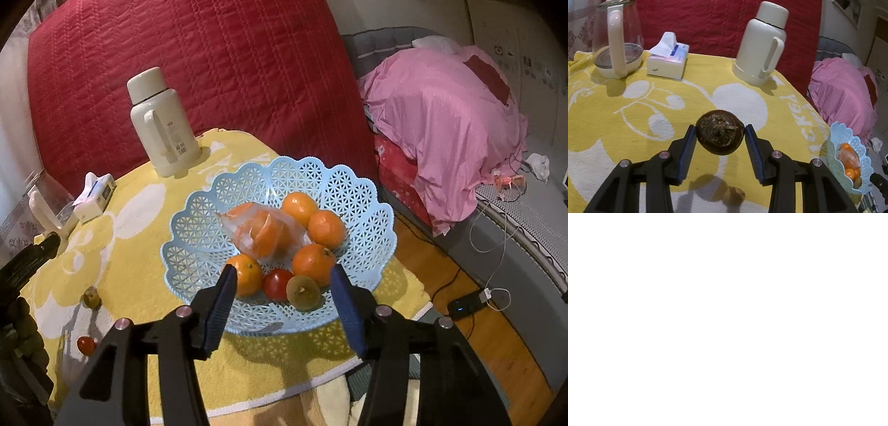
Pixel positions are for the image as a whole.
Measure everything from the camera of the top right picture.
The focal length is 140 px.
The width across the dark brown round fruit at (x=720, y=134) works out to 42 mm.
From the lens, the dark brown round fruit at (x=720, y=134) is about 107 mm away.
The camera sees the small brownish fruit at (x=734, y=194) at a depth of 153 mm.
